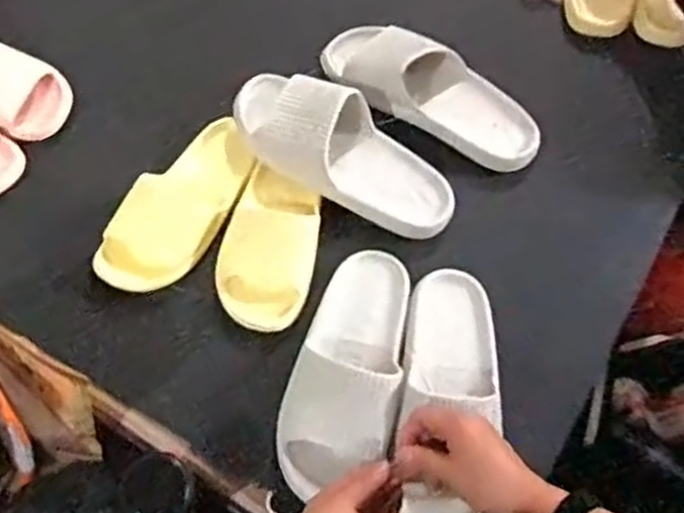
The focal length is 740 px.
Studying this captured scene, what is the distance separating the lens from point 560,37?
0.986 metres

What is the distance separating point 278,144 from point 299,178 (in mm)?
45

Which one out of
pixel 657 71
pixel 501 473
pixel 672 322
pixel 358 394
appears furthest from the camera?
pixel 672 322

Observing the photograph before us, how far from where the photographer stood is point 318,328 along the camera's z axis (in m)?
0.769

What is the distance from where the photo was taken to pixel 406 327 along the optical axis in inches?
30.20

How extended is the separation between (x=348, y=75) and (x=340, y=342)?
350 millimetres

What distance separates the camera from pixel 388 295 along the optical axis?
0.800 m

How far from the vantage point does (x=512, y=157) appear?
0.851 m

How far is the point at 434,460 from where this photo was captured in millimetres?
631

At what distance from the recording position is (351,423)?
2.305 ft

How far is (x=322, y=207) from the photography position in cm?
85.2

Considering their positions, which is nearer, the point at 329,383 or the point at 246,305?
the point at 329,383

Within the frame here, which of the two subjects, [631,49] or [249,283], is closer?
[249,283]

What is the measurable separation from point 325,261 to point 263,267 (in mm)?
70

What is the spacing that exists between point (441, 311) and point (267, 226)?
214 mm

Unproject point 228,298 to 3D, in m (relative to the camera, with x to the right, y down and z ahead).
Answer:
(-0.124, 0.046, 0.802)

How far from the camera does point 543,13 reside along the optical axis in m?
0.999

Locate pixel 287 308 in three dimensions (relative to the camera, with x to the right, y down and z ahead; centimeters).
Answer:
(-5.9, 5.6, 78.6)

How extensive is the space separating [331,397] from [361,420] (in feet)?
0.116

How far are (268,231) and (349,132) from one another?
5.77 inches

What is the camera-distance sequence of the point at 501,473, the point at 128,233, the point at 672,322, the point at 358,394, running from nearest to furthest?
the point at 501,473 → the point at 358,394 → the point at 128,233 → the point at 672,322

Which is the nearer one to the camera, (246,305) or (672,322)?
(246,305)

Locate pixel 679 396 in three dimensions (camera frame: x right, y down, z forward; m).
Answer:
(0.451, 0.188, 1.018)
